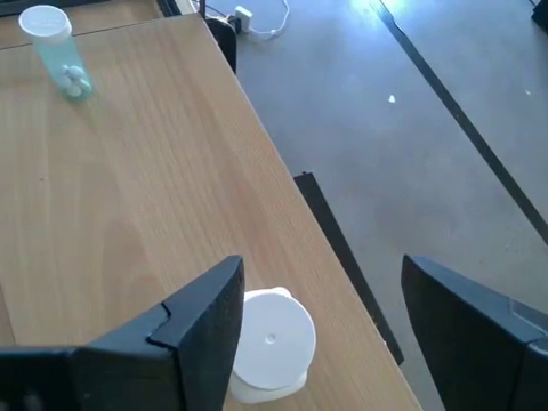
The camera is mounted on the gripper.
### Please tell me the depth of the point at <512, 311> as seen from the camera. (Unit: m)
Depth: 0.068 meters.

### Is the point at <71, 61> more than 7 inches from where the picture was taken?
Yes.

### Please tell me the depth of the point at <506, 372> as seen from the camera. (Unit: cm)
I'd estimate 6.1 centimeters.

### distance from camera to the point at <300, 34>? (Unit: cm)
Looks like 176.5 centimeters.

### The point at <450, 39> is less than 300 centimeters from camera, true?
Yes.

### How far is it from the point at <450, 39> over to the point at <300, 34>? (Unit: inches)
33.1 inches or so.

